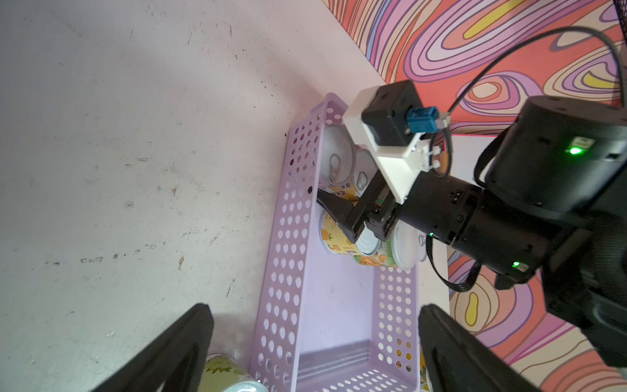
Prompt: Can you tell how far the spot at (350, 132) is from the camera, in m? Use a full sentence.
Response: From the viewpoint of this photo, the spot at (350, 132) is 0.177 meters away.

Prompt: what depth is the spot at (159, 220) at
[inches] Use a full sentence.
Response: The spot at (159, 220) sits 7.7 inches from the camera.

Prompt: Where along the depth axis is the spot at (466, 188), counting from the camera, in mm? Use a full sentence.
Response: The camera is separated from the spot at (466, 188) by 205 millimeters.

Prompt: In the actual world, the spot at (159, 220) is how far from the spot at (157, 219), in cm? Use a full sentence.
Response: A straight line from the spot at (159, 220) to the spot at (157, 219) would be 0.2 centimeters long.

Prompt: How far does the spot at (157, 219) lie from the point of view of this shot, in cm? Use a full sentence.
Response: The spot at (157, 219) sits 19.5 centimeters from the camera.

